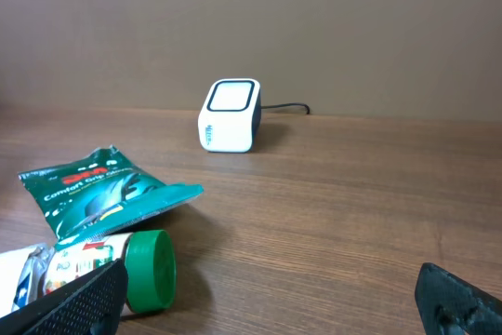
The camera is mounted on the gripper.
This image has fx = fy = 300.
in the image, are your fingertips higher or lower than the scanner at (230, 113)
Lower.

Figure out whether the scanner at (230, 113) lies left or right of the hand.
Left.

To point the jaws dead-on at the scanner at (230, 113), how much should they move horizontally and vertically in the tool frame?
Left by 6.8 cm and down by 5.1 cm.

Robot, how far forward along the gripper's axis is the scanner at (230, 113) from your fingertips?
39.4 cm.

